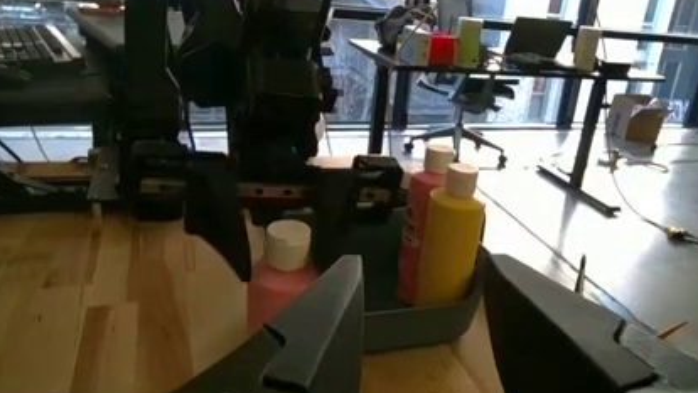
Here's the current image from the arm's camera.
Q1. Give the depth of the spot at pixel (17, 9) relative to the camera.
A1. Around 3.106 m

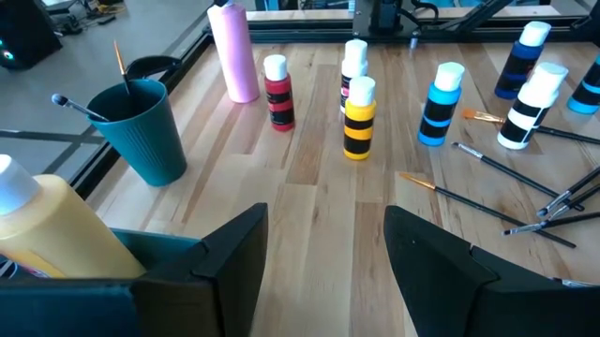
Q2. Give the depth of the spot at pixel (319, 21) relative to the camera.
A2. Around 0.640 m

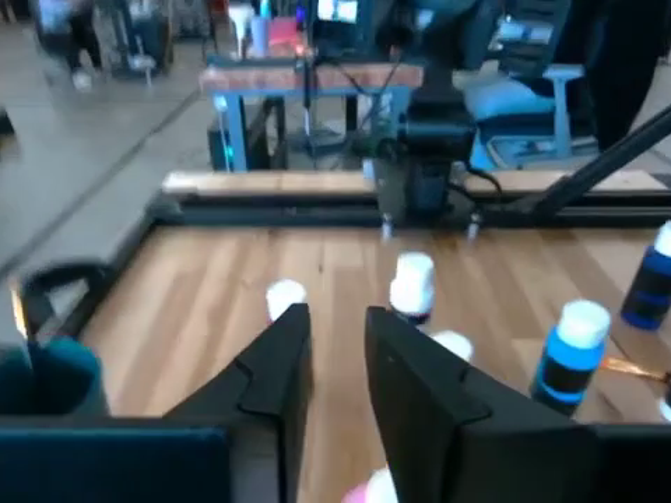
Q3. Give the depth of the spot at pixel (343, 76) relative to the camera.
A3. Around 1.479 m

